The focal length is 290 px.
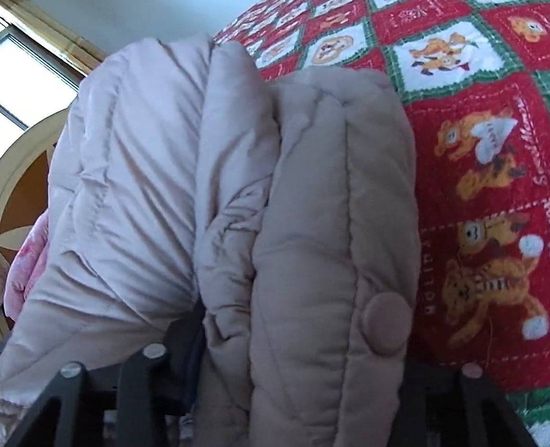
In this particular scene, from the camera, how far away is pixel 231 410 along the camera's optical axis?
0.243 feet

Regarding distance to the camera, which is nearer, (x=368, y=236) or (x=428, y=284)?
(x=368, y=236)

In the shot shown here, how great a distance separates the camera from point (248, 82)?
0.101 m

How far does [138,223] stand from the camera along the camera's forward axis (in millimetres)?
104

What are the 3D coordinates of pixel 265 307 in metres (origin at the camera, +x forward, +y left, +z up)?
(0.075, 0.002, -0.022)

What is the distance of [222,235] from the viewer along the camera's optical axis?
91mm

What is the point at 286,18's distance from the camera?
0.453 metres

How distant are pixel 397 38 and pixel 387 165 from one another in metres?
0.184

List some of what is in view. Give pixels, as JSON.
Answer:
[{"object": "red patterned bed", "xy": [538, 137]}]

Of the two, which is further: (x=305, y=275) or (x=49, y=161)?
(x=49, y=161)

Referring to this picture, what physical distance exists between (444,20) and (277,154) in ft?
0.674

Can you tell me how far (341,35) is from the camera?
25.3cm

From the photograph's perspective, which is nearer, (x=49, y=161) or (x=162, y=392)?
(x=162, y=392)

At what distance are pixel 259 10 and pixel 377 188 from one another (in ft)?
3.085

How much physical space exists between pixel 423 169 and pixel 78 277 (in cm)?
16.4

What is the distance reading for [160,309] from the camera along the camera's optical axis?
104 mm

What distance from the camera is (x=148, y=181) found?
0.106 metres

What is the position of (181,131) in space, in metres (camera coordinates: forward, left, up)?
(0.104, 0.036, 0.035)
